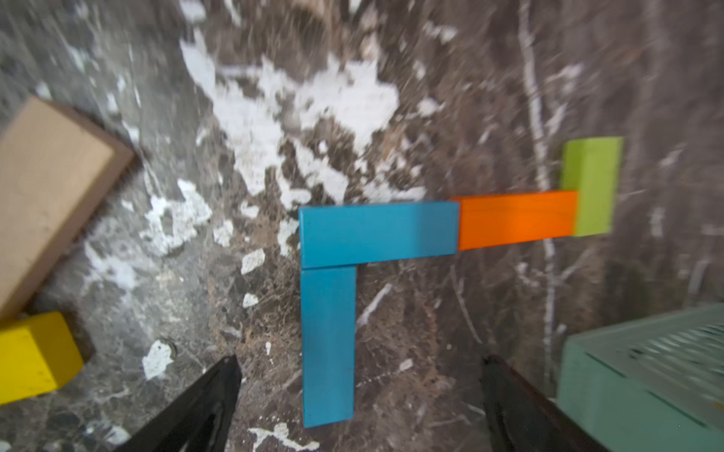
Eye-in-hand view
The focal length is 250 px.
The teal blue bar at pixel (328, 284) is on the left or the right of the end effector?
left
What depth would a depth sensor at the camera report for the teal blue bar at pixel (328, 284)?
~0.134 meters
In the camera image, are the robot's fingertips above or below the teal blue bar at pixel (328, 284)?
below
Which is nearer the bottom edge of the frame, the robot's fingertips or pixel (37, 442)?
pixel (37, 442)
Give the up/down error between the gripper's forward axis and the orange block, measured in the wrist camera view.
up by 0.023 meters
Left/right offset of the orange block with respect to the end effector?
right by 0.083 meters
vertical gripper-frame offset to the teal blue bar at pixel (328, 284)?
up by 0.002 meters
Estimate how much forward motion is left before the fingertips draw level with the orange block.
~0.077 meters
